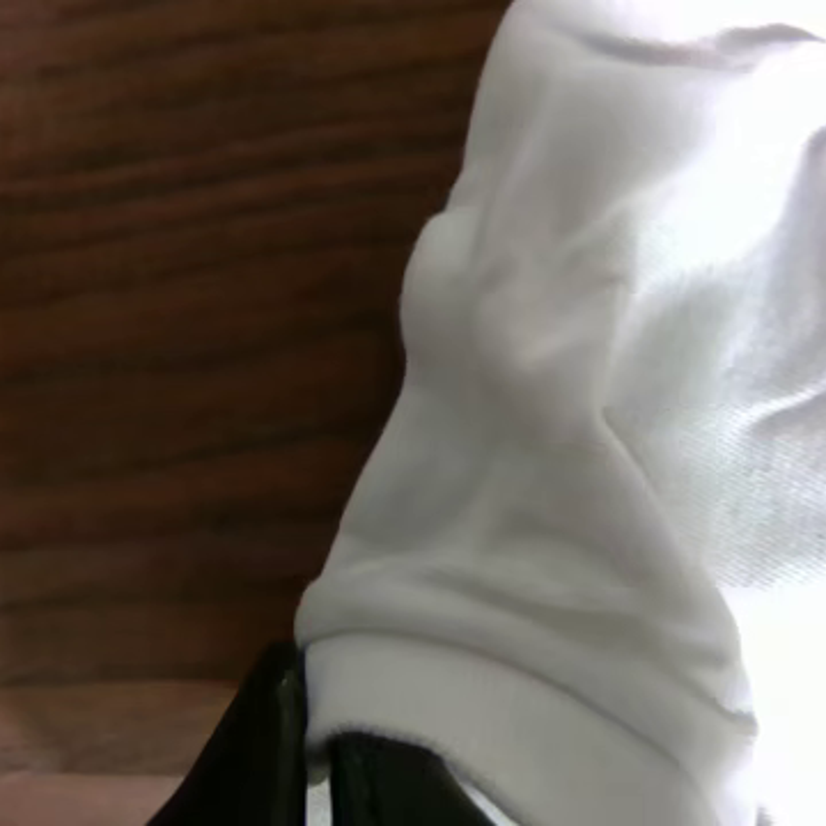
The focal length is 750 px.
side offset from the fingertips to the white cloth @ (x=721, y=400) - 1.9 inches to the right.
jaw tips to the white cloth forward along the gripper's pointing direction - 0.3 inches.
